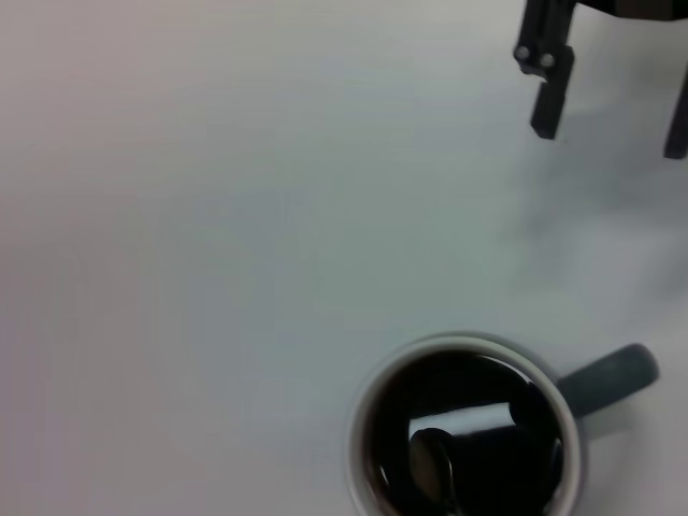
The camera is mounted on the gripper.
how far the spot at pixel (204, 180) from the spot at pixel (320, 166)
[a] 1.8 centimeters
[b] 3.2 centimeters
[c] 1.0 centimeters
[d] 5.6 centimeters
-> [d]
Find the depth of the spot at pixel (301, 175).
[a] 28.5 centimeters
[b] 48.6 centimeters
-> [a]
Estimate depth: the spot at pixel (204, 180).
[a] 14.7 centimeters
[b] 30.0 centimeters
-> [b]
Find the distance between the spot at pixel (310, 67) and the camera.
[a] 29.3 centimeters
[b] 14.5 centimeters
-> [a]
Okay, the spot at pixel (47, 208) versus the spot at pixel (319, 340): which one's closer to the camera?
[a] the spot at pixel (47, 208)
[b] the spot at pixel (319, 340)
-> [b]
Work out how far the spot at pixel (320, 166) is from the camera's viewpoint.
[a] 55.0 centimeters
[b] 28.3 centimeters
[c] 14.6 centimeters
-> [b]
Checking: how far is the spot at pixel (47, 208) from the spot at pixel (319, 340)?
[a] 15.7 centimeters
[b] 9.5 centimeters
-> [a]
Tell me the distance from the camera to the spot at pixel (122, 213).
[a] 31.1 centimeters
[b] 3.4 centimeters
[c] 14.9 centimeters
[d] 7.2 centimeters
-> [a]
